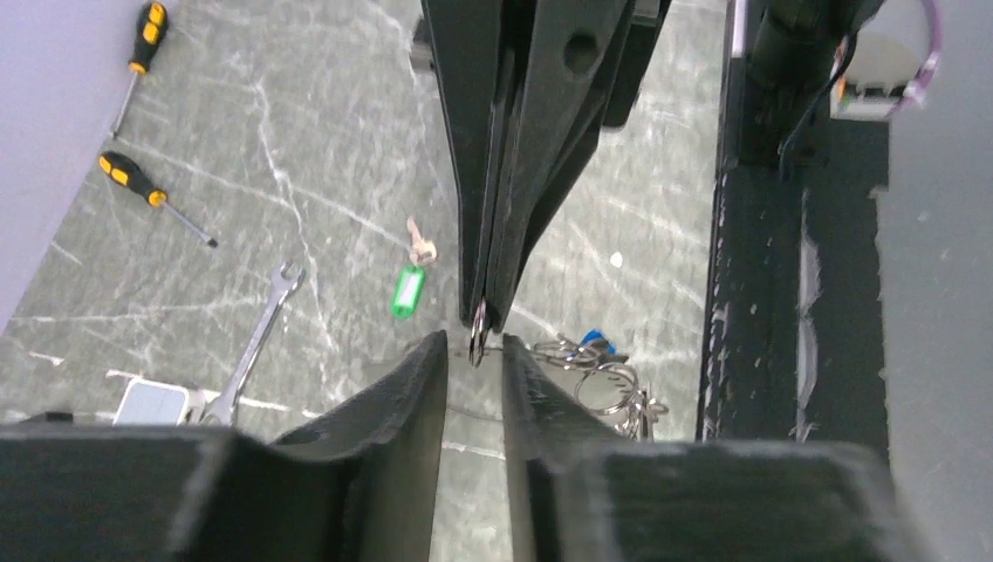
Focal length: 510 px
Question: Which of the green tag located at (406, 290) or the blue tag located at (596, 341) would a right-to-left scan of the image pass over first?
Answer: the blue tag

Question: Counting everything to the gripper's right as seen by the camera, is the green tag located at (406, 290) one of the things counted?
Answer: no

